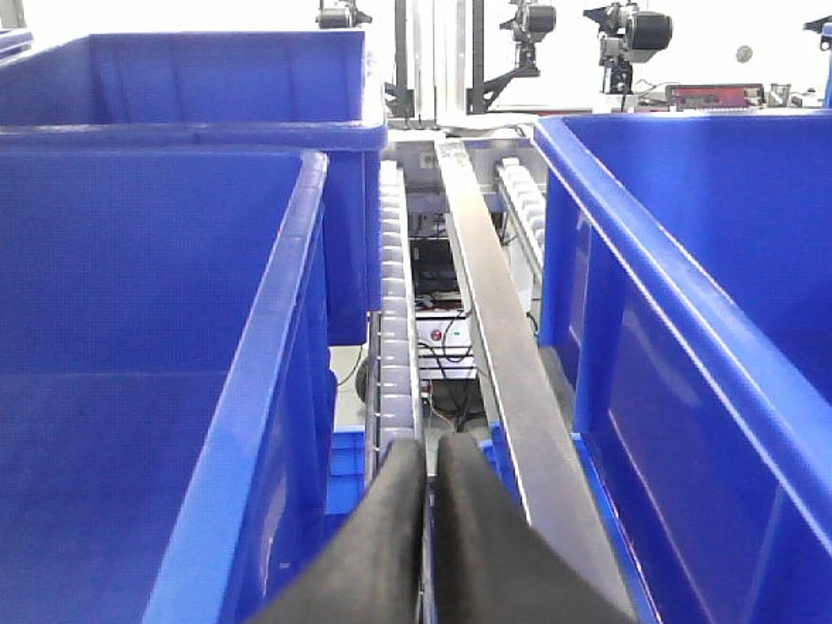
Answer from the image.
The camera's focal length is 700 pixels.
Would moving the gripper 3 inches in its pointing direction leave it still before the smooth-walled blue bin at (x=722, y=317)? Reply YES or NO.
YES

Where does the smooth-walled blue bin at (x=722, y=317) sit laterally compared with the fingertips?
right 3.7 inches

